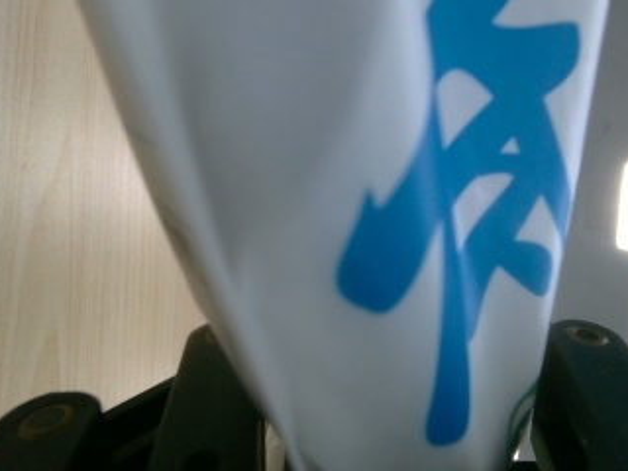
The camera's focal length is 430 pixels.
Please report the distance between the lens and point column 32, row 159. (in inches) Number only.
7

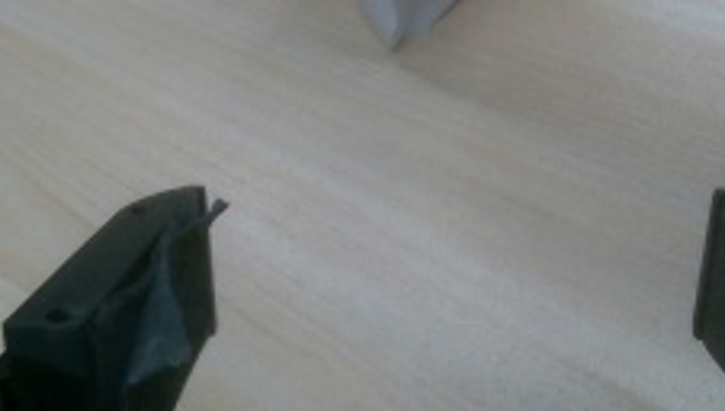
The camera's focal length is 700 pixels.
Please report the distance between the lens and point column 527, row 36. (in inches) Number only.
7

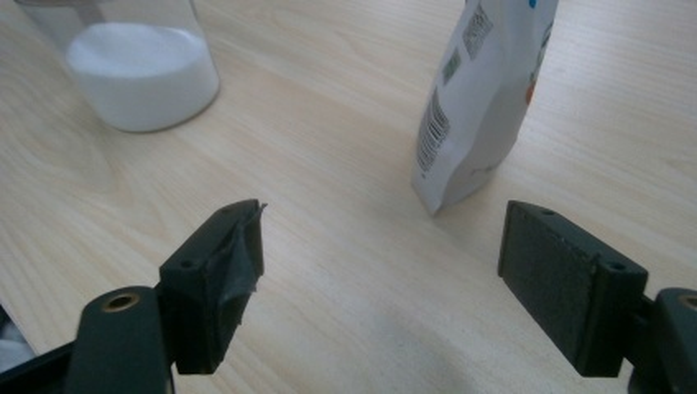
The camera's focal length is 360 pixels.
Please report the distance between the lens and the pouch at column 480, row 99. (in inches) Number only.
5

